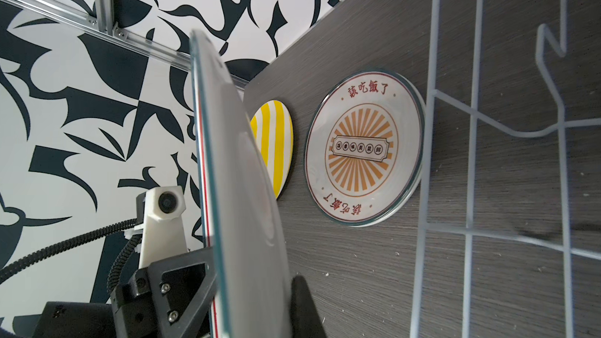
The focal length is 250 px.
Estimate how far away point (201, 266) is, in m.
0.219
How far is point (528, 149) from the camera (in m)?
0.208
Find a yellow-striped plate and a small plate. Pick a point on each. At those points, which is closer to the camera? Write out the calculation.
Yellow-striped plate: pixel (271, 122), depth ≈ 60.3 cm
Small plate: pixel (364, 139), depth ≈ 35.0 cm
Comparison: 35.0 < 60.3
Closer: small plate
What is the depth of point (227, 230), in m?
0.062
